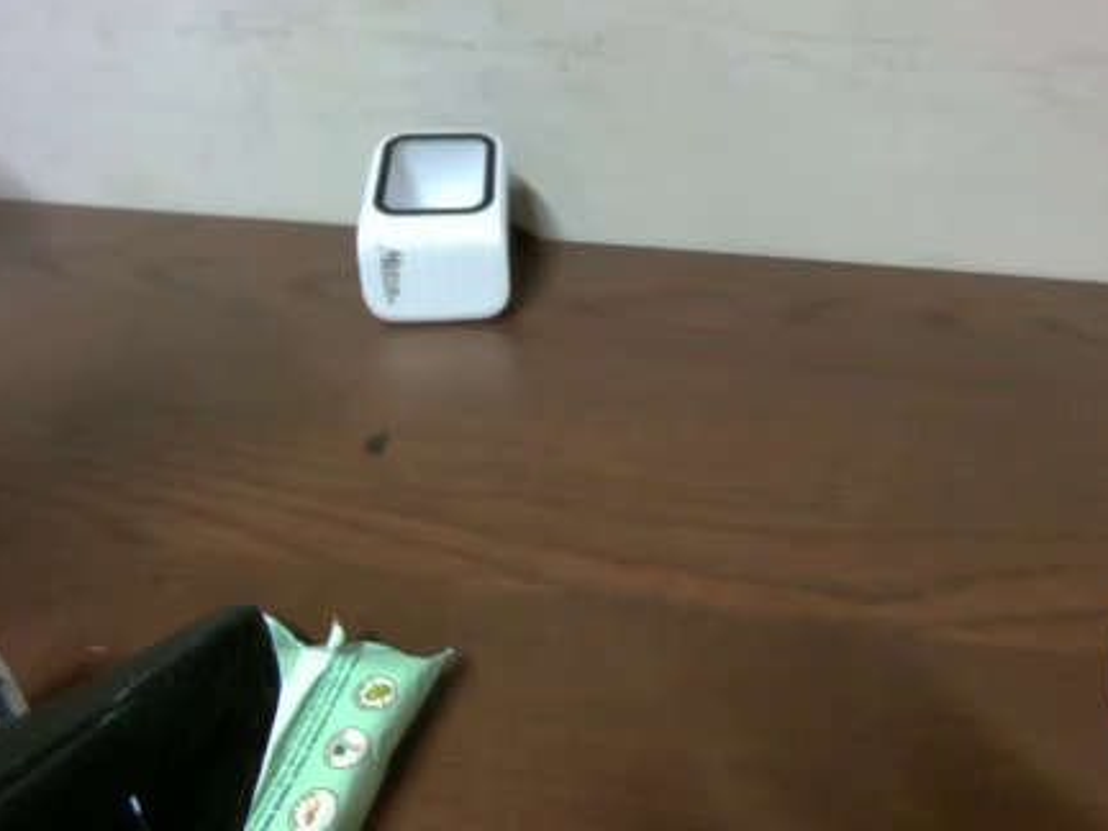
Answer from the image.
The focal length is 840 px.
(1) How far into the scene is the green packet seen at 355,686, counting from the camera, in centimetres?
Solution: ~26 cm.
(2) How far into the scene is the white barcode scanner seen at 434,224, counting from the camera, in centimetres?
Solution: ~49 cm.
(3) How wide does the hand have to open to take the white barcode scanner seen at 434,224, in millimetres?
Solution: ~88 mm.
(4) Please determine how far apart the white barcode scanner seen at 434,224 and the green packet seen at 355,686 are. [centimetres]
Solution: ~30 cm.
